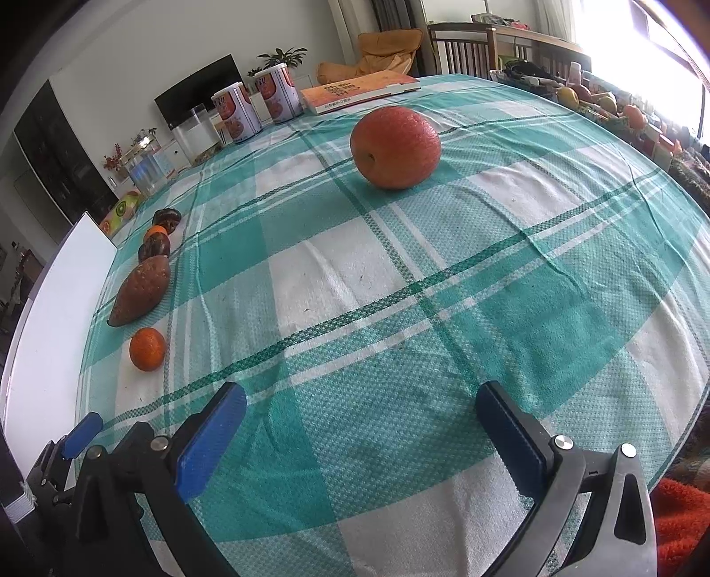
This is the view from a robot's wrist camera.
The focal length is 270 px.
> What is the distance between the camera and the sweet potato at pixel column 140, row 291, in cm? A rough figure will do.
It's 18 centimetres away.
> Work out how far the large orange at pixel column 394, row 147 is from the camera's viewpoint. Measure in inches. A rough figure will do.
About 7 inches.
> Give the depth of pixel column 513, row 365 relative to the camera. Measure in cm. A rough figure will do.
The depth is 11 centimetres.
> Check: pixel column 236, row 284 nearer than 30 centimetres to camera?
yes
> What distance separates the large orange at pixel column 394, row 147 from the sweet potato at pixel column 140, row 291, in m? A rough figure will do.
Somewhere around 0.24 metres.
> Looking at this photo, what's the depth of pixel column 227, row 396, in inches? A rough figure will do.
4 inches, roughly.
